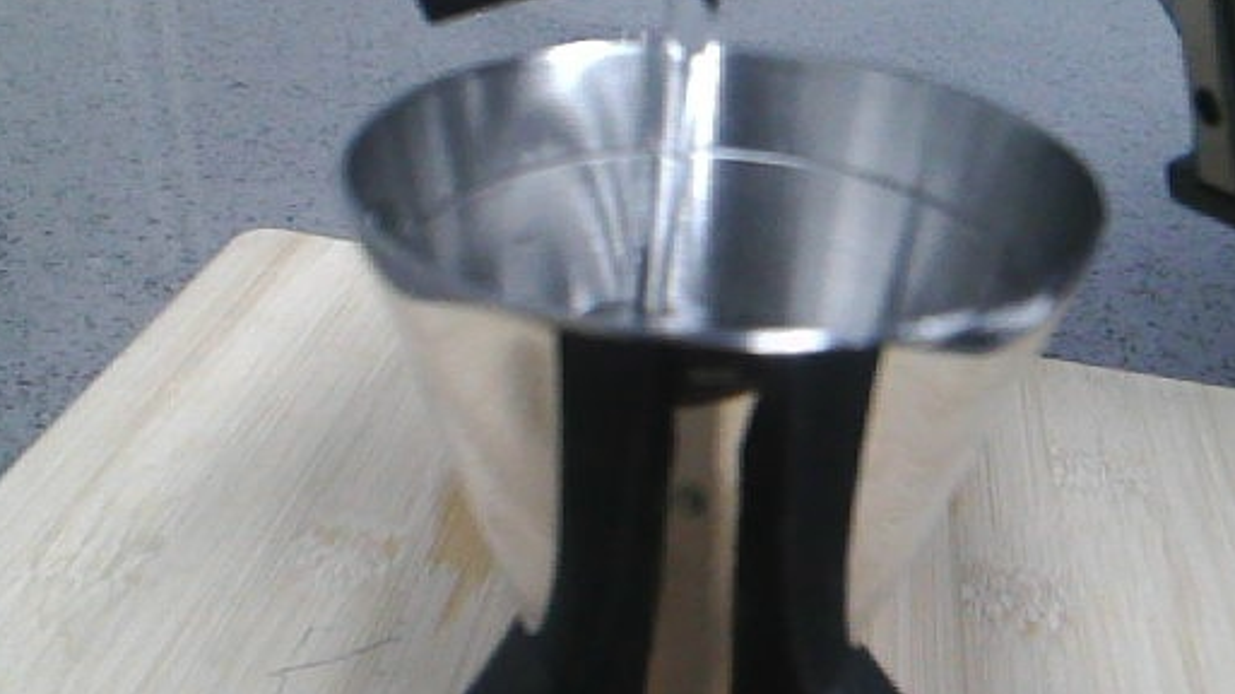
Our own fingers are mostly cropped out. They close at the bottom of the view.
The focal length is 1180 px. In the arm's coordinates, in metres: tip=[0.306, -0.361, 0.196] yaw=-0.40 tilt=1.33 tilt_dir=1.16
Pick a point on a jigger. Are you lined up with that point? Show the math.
Jigger: at (694, 468)
Spot straight below the gripper: (678, 680)
Gap right in the image ≈ -0.002 m
Gap up in the image ≈ -0.033 m, ignoring height (the point only appears above the landing spot because of the viewpoint)
Image right, in the arm's axes = (cos(yaw), sin(yaw)) = (cos(-0.40), sin(-0.40)) = (0.921, -0.389)
Image up, in the arm's axes = (-sin(yaw), cos(yaw)) = (0.389, 0.921)
Move = gap right · image right + gap up · image up = -0.002 · (0.921, -0.389) + (-0.033) · (0.389, 0.921) = (-0.015, -0.030) m
Target = tip + move = (0.306, -0.361) + (-0.015, -0.030) = (0.291, -0.391) m
Length of the move = √((-0.015)² + (-0.030)²) = 0.034 m
Lined up (within 0.02 m)? 0.034 ≥ 0.02, so no
